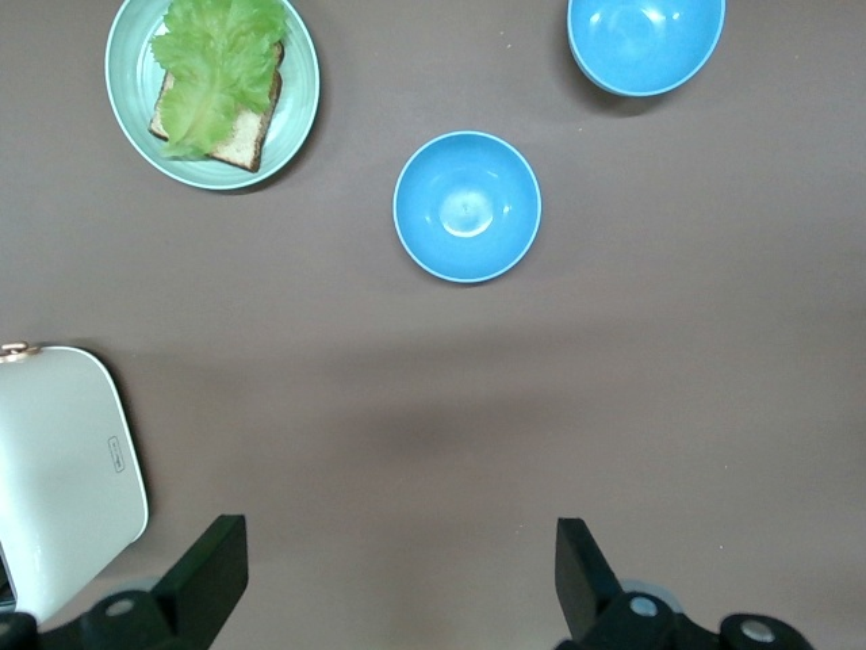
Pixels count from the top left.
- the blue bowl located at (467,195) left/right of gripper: Right.
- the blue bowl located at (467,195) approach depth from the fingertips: 357 millimeters.
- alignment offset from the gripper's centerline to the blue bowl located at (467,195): Right: 39 millimeters and up: 162 millimeters.
